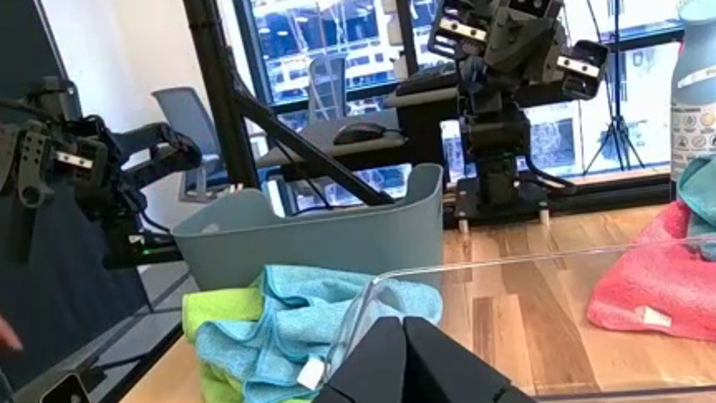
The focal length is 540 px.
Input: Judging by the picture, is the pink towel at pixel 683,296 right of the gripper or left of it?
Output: Right
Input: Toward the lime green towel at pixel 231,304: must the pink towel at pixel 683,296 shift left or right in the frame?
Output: Left
